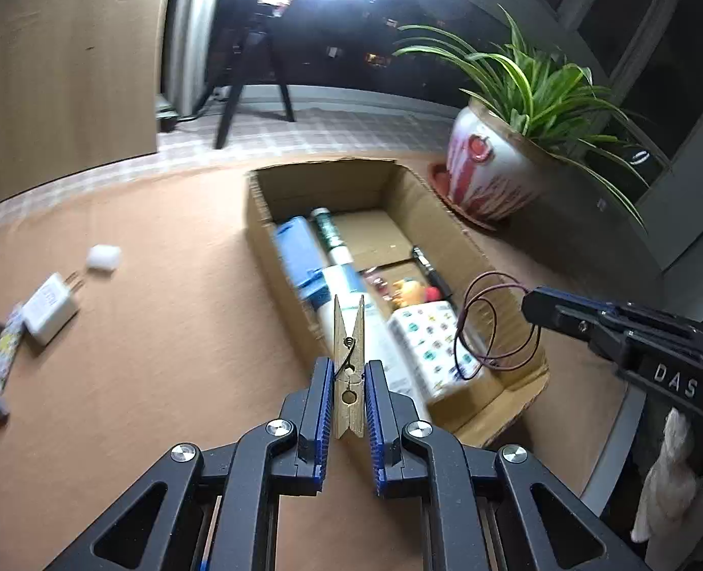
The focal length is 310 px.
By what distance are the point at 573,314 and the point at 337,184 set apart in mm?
241

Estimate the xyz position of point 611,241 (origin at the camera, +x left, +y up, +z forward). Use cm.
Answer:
(-74.4, 12.5, 66.2)

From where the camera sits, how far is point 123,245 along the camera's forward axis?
0.226 metres

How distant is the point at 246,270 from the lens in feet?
0.836

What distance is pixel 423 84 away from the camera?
0.601m

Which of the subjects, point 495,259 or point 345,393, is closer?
point 345,393

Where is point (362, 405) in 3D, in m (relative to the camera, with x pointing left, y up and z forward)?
(-0.004, -0.047, 0.116)

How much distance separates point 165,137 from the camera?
330 mm

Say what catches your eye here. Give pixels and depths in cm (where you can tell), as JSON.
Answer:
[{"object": "bands", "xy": [493, 273]}, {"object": "white cube", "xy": [104, 256], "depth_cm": 20.4}, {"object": "open cardboard box", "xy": [258, 228]}, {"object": "wooden clothespin", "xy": [349, 345], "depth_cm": 12.7}, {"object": "white charger", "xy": [49, 309]}]

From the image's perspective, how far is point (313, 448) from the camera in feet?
0.242

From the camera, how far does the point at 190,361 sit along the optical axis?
197 mm

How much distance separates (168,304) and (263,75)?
0.419 metres

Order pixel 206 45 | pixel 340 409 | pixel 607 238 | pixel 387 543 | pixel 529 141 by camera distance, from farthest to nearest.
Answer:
1. pixel 607 238
2. pixel 206 45
3. pixel 529 141
4. pixel 387 543
5. pixel 340 409

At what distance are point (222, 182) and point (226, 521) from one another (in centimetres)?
32.6

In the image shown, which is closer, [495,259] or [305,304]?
[305,304]

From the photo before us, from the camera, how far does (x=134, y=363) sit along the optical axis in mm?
179

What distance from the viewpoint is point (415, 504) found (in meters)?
0.184

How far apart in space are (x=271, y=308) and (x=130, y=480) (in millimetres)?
172
